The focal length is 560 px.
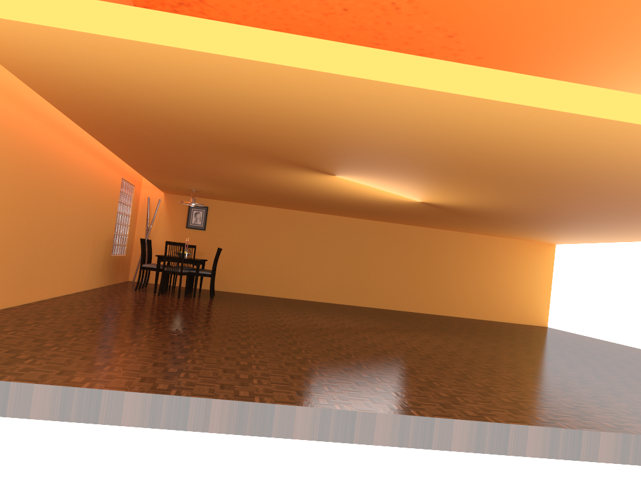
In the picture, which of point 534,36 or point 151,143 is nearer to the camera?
point 151,143

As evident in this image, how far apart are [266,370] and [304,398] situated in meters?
0.66

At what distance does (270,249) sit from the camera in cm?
1080

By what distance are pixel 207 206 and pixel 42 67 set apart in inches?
287

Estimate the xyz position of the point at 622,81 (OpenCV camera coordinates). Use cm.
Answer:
(482, -254, 892)

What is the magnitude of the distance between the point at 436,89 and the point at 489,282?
9.03 meters

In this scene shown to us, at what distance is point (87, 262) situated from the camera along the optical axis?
747 centimetres

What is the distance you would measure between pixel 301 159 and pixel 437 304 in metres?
6.64

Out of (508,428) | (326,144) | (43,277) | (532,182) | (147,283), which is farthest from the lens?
(147,283)

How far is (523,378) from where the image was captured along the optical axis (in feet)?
14.9

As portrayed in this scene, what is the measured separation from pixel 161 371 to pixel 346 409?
1.12 m

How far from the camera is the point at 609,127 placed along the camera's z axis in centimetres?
326

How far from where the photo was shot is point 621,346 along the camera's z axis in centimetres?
887

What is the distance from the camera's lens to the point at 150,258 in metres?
9.33

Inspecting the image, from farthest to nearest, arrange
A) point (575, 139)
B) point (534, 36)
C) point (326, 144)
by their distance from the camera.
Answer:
point (534, 36), point (326, 144), point (575, 139)

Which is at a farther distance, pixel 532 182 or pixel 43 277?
pixel 43 277

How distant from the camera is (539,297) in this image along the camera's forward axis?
11.5 meters

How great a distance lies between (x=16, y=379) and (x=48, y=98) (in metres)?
2.34

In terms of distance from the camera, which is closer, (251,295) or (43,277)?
(43,277)

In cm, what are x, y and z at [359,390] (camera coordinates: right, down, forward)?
(23, 90, 336)

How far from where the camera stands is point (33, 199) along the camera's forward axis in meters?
5.34

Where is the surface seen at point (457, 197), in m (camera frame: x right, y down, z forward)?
(1.63, -0.52, 6.65)

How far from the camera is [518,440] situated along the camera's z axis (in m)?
2.98
